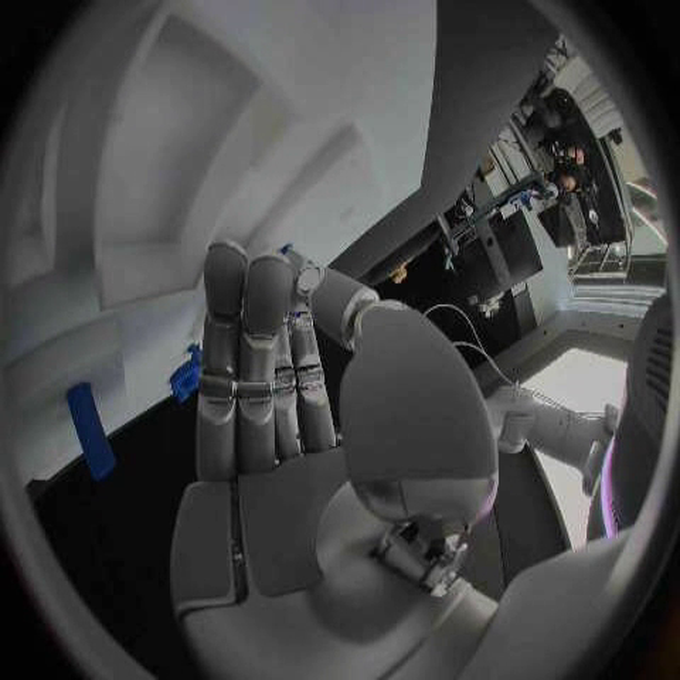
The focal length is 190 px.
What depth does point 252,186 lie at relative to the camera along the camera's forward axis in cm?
6.7

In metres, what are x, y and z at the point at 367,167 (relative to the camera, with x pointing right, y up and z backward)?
(0.021, 0.088, -0.102)

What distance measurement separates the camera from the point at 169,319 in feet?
0.32

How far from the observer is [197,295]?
10.3 cm

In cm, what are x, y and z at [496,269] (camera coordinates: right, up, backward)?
(89.8, 30.7, -80.4)

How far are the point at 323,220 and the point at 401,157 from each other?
0.233 ft

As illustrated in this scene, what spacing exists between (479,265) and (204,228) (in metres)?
1.26

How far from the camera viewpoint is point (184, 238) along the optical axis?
62 millimetres

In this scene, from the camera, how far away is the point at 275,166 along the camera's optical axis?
2.57 inches

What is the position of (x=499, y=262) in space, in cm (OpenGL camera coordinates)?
(89.5, 33.1, -77.4)

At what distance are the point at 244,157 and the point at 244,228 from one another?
3.7cm

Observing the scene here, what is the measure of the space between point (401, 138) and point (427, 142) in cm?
5.0

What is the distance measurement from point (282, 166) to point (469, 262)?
125.4 centimetres

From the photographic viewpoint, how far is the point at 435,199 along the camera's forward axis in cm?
28.7

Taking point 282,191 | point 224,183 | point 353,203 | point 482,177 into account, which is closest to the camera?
point 224,183

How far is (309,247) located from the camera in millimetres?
155

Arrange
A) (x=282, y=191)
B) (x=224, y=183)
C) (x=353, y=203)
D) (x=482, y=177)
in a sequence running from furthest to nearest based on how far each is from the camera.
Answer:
(x=482, y=177) > (x=353, y=203) > (x=282, y=191) > (x=224, y=183)

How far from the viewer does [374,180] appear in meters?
0.12

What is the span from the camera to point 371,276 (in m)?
1.32

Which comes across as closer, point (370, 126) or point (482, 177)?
point (370, 126)

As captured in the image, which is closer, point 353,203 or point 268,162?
point 268,162

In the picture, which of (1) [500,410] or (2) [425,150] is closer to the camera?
(2) [425,150]

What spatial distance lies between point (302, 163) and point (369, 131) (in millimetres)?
39
